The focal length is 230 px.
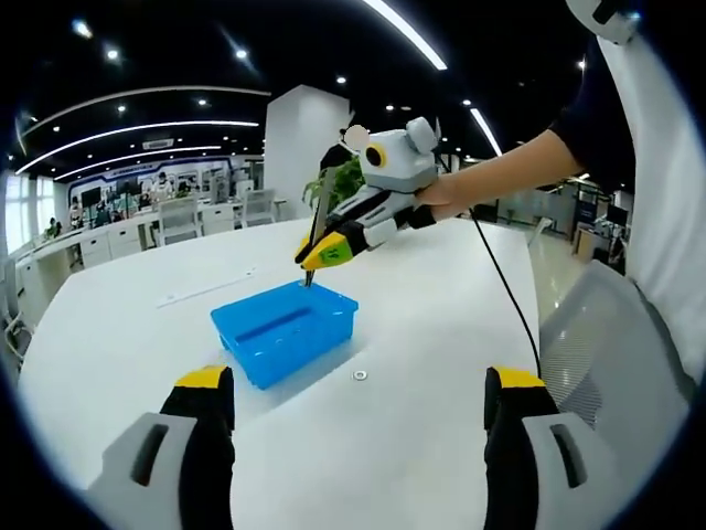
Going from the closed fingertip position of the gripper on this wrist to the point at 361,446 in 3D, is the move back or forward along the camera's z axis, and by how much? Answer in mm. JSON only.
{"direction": "forward", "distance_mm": 42}

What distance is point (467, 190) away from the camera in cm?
25.0

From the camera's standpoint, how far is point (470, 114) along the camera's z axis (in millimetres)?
3344

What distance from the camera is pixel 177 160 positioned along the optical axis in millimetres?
3785

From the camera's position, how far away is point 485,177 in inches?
9.34

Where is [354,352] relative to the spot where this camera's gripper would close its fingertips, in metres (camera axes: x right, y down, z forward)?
(-0.008, 0.052, 0.169)

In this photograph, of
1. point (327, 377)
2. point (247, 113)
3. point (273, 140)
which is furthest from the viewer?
point (247, 113)

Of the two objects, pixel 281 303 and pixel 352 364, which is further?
pixel 281 303

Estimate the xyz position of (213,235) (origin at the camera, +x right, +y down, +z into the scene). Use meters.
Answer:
(-0.640, -0.134, 0.884)

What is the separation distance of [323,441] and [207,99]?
4.90m

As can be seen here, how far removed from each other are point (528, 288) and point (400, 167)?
0.50 metres

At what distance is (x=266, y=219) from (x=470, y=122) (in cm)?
421.2

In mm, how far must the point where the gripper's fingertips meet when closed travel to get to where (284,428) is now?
127

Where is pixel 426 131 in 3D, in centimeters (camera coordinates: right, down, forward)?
(6.9, -13.6, 20.1)

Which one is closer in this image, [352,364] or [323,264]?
[323,264]

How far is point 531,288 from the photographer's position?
18.74 inches

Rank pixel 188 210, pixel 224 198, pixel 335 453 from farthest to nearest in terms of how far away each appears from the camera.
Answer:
pixel 224 198, pixel 188 210, pixel 335 453

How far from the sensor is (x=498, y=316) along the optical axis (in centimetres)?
36.3

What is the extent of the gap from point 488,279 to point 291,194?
3133mm

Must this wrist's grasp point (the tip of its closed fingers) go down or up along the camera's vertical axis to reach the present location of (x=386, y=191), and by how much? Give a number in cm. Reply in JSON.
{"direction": "up", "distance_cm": 14.4}

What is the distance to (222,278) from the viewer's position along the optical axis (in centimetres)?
47.3

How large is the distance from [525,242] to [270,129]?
3.88 m

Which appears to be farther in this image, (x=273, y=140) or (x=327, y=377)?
(x=273, y=140)

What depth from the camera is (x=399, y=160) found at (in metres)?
0.21

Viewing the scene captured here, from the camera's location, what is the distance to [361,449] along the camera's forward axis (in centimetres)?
15.4

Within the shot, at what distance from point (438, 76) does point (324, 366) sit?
3.86 m

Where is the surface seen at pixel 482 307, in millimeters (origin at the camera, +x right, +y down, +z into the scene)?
(238, 79, 395)
